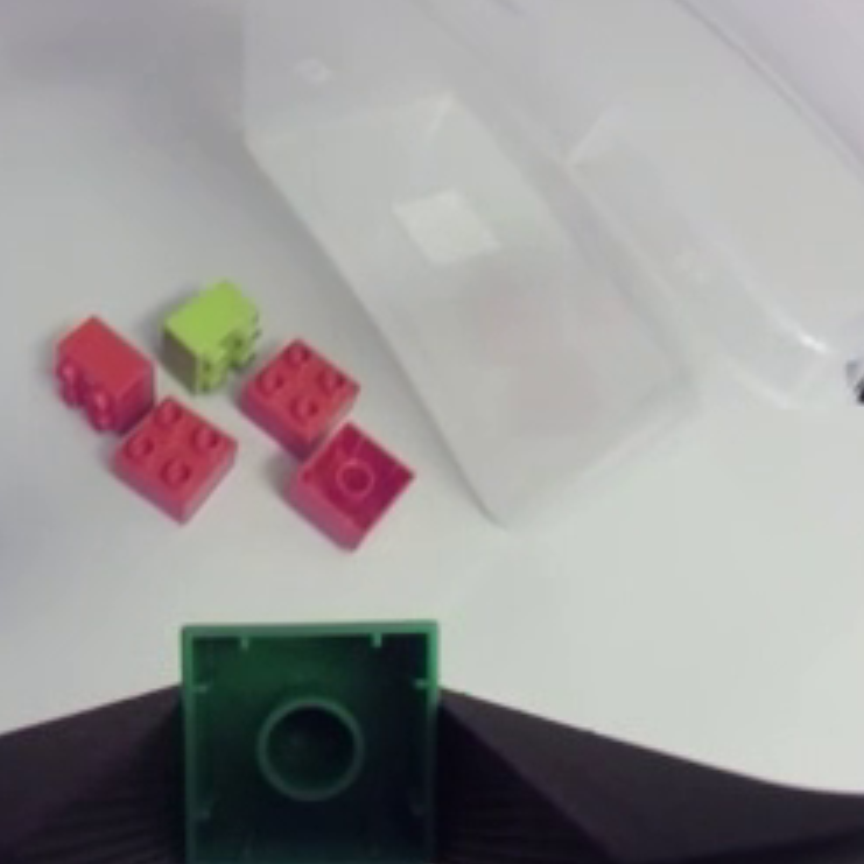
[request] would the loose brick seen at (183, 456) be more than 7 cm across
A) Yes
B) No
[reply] B)
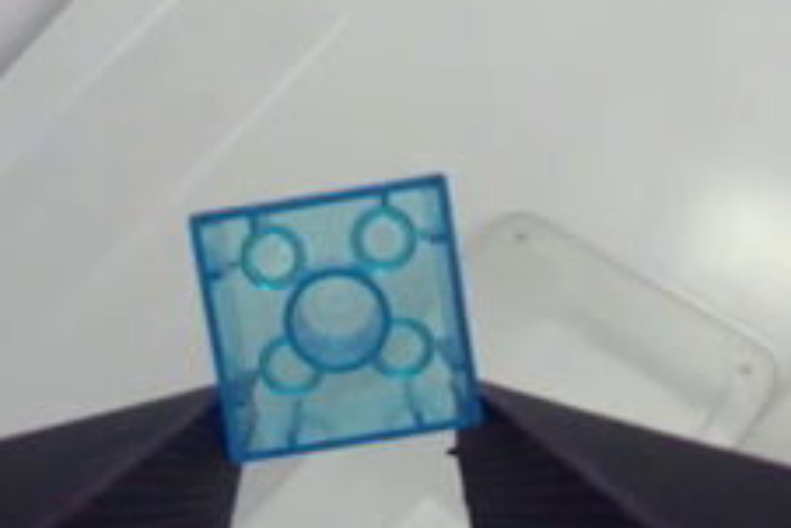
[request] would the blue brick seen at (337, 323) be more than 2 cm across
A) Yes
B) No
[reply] A)
